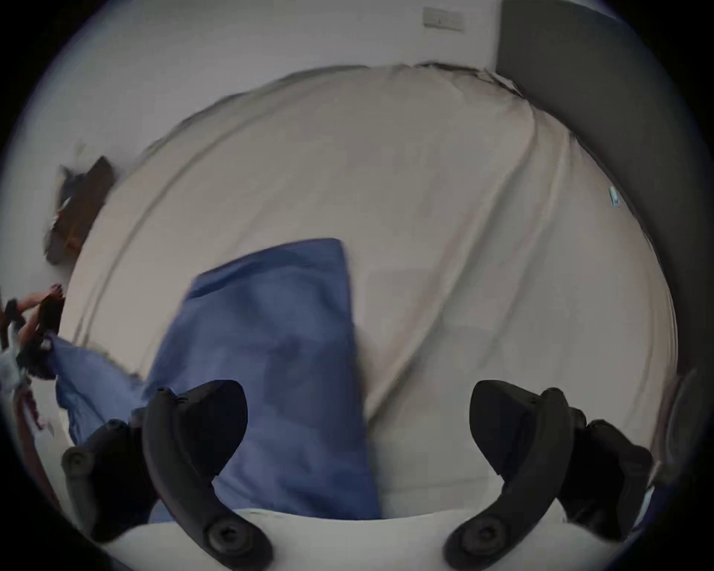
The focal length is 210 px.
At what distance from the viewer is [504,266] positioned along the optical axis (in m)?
0.142

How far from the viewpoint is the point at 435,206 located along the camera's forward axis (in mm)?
172

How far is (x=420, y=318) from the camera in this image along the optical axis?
136mm

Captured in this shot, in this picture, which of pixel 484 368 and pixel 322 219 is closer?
pixel 484 368

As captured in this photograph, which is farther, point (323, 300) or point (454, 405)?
point (323, 300)

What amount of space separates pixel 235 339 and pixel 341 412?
3.80 inches

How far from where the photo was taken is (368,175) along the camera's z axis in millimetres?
198

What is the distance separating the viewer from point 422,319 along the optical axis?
136 millimetres

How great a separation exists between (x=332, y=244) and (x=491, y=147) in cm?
25.7

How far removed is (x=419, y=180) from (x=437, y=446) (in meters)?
0.223

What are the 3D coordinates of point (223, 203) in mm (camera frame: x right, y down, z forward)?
(-162, -100, 212)

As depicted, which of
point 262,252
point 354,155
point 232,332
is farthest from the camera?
point 354,155

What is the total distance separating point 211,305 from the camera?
0.516 ft

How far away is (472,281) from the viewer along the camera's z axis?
0.462ft

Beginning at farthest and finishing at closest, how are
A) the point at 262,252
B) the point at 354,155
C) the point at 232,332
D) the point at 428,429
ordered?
1. the point at 354,155
2. the point at 262,252
3. the point at 232,332
4. the point at 428,429

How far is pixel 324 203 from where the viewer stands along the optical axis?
0.616 ft

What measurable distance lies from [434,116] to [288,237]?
30.0cm

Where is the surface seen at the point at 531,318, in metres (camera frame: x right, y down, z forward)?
(0.133, 0.024, 0.125)

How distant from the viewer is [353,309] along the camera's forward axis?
0.144 m

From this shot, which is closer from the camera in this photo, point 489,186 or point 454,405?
point 454,405

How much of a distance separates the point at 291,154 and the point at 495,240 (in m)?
0.256

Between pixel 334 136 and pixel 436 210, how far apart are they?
7.26 inches

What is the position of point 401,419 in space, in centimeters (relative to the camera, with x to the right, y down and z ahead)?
(2.7, 8.2, 11.3)
